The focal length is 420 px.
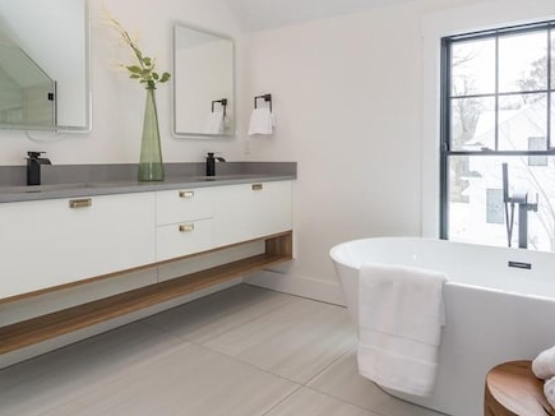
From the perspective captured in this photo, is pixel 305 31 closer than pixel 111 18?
No

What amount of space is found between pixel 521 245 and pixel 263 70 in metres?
2.42

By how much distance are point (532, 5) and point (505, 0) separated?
16 centimetres

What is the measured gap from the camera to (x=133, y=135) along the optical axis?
2949 mm

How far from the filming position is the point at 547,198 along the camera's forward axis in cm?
243

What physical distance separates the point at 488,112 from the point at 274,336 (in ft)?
6.50

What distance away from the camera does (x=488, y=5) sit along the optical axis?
2435mm

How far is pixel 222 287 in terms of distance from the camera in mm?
3698

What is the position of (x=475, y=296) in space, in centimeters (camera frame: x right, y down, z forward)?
(78, 35, 162)

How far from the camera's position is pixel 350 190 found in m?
3.17

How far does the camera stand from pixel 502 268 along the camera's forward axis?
2371 mm

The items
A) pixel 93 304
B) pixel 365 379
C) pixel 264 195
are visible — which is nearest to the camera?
pixel 365 379

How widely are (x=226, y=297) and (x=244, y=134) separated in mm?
1398

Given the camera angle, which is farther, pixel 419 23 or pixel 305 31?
pixel 305 31

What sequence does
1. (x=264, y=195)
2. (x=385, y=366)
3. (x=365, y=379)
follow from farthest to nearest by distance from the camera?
1. (x=264, y=195)
2. (x=365, y=379)
3. (x=385, y=366)

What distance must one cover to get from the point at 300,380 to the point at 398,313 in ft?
2.34

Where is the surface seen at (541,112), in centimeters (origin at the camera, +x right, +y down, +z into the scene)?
(160, -58, 240)

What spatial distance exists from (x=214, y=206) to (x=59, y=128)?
993 millimetres

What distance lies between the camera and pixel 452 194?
278 cm

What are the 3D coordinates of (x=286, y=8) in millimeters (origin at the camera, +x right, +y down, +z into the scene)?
(74, -1570, 3272)

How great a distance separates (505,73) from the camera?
8.25ft

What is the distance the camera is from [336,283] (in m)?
3.29
